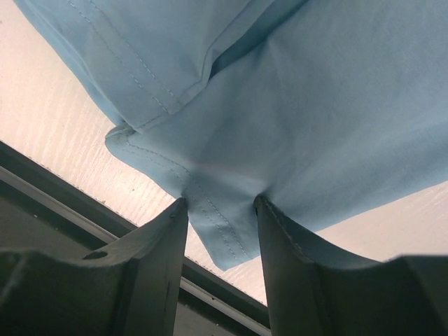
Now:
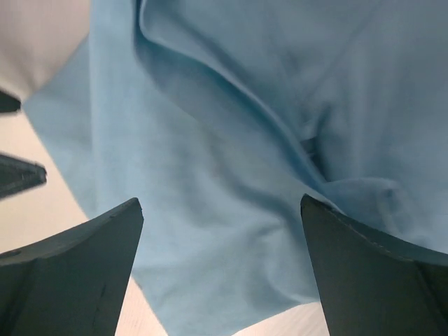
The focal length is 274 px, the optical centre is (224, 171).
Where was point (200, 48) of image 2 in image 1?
out of view
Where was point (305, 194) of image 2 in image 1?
moved
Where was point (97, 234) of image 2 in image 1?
on the gripper
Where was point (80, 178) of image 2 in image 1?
out of view
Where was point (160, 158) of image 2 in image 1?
out of view
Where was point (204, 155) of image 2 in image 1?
out of view
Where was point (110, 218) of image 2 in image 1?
on the gripper
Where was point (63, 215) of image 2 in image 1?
out of view
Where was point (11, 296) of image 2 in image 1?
on the gripper
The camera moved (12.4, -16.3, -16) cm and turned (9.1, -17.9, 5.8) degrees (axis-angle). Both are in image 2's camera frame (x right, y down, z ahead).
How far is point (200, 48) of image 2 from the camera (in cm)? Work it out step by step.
Match in image 1: out of view, so can't triangulate
Estimated depth ≈ 15.3 cm
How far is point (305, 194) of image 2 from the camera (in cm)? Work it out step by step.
Match in image 1: it moved, so can't triangulate
Estimated depth ≈ 15.4 cm
